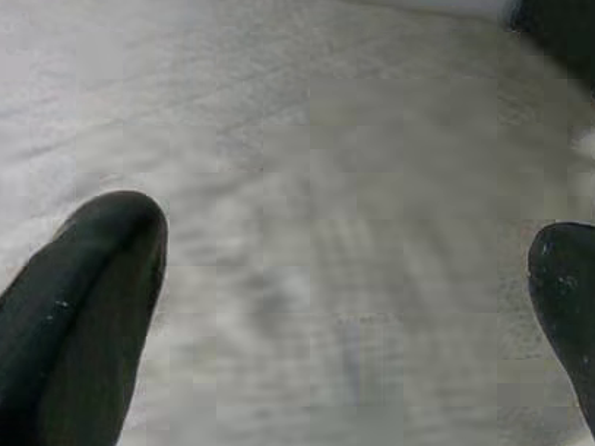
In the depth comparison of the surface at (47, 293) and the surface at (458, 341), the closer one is the surface at (47, 293).
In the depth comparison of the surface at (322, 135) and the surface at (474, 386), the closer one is the surface at (474, 386).
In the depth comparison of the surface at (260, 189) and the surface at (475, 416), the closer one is the surface at (475, 416).
